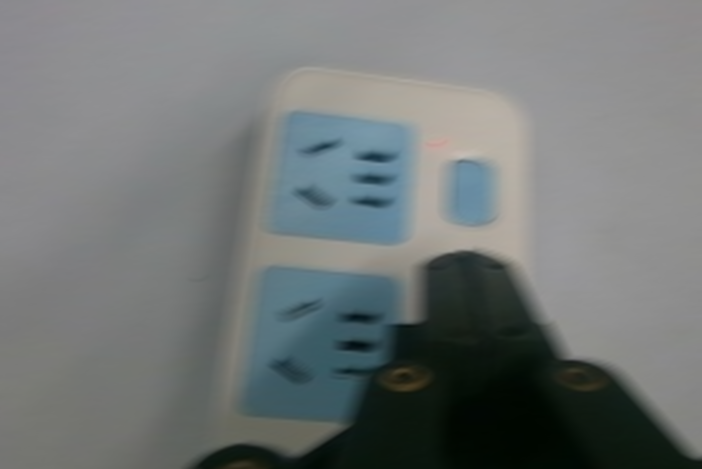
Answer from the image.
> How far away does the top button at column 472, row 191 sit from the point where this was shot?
0.14 m
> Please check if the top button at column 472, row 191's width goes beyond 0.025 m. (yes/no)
No
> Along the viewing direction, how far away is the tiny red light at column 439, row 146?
0.14 m
